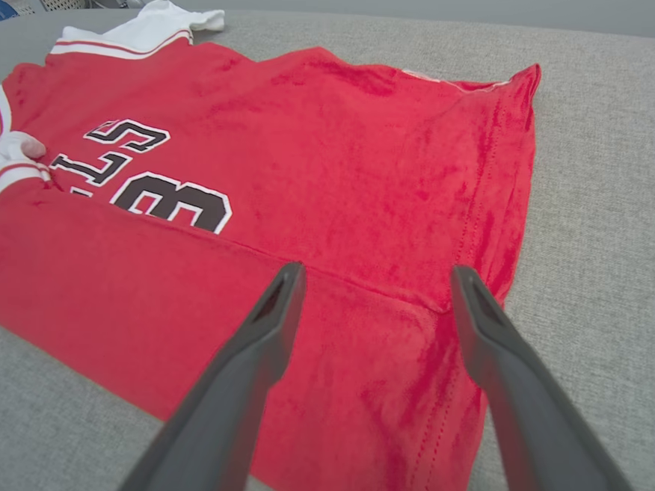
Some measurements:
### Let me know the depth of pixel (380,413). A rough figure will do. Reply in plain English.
Looks like 145 mm.

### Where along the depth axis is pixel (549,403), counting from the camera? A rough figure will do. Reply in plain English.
Maybe 63 mm.

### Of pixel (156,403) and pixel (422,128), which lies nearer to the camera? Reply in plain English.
Looks like pixel (156,403).

